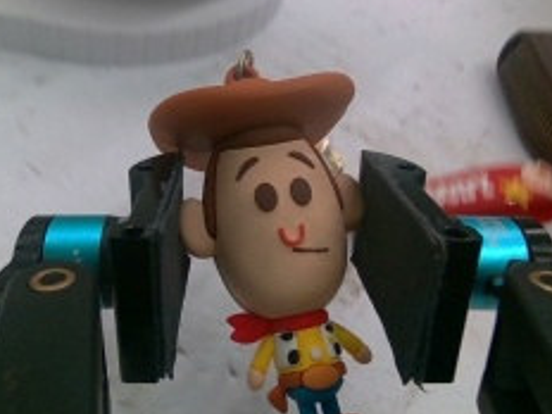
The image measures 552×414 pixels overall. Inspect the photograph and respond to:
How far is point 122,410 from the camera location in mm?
112

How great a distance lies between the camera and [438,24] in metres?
0.238

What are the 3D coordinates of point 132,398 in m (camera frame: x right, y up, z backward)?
(-0.032, -0.043, -0.114)

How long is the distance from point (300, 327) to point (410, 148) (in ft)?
0.377

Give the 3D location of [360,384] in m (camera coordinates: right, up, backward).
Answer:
(0.020, -0.043, -0.131)

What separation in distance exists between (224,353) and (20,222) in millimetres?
64

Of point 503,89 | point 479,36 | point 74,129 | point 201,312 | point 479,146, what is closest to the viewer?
point 201,312

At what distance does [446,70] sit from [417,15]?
0.125 ft

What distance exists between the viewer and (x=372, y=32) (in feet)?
0.729

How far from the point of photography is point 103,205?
140 mm

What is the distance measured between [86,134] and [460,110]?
139mm

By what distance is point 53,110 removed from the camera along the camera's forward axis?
156mm

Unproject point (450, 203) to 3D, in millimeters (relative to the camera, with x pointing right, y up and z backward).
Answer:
(55, 1, -170)

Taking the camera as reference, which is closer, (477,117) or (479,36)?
(477,117)

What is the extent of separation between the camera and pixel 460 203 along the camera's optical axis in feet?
0.559

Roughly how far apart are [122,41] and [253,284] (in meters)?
0.122

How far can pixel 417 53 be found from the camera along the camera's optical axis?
221mm

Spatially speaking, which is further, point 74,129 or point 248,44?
point 248,44

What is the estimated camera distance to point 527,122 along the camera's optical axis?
20.1 centimetres

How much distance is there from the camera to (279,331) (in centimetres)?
8.6

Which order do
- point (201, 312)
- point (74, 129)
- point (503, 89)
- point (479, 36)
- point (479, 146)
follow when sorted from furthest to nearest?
1. point (479, 36)
2. point (503, 89)
3. point (479, 146)
4. point (74, 129)
5. point (201, 312)

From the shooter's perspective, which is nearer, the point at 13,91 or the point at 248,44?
the point at 13,91

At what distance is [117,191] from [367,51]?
123 mm
